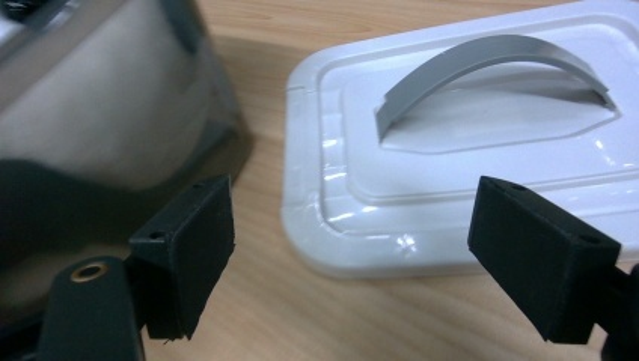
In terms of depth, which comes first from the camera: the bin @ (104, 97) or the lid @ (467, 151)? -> the bin
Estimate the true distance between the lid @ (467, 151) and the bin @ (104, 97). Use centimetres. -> about 17.7cm
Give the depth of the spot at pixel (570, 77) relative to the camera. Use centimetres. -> about 19.2cm
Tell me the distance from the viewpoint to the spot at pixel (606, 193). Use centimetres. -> about 15.9cm
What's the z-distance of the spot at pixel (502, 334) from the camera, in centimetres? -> about 14.0cm
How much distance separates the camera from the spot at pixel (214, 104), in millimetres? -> about 178mm
